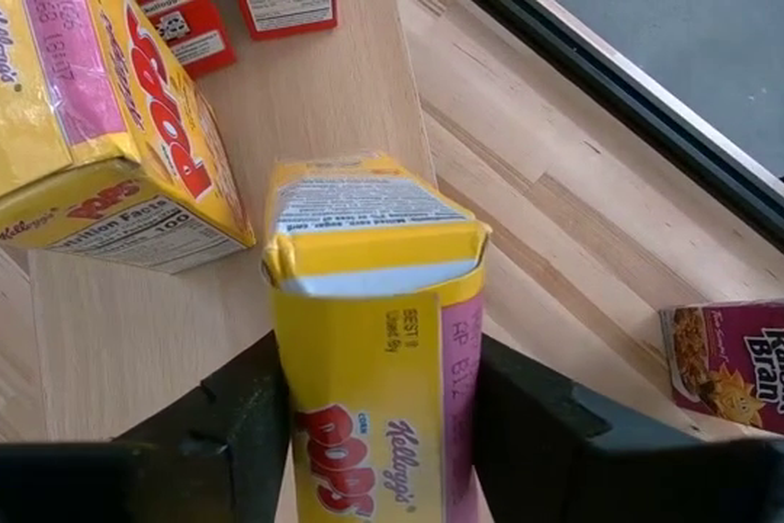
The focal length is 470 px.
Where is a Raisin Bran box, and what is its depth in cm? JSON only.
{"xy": [729, 362], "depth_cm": 29.2}
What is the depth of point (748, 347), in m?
0.279
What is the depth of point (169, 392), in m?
0.213
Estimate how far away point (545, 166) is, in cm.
36.6
